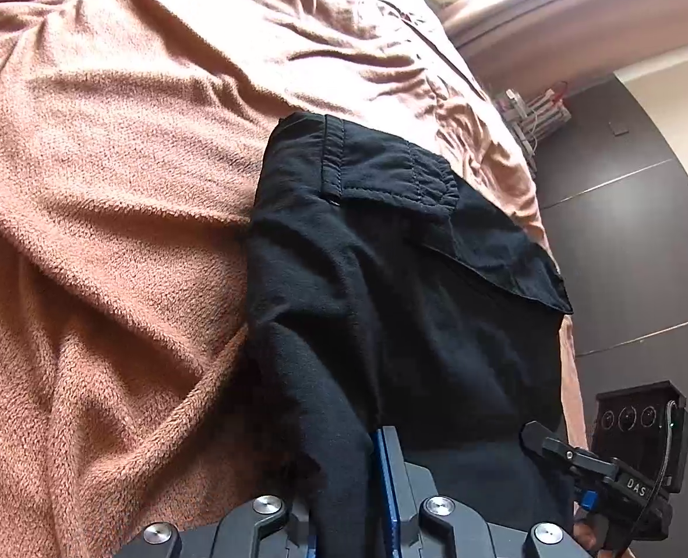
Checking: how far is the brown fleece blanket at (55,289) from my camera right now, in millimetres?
87 millimetres

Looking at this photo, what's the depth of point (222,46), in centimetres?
18.4 centimetres

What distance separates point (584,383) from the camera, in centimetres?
112.6 centimetres

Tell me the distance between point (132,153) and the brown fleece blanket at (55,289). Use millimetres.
66 millimetres

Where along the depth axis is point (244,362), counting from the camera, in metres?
0.123 metres

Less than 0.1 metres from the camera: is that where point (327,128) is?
no

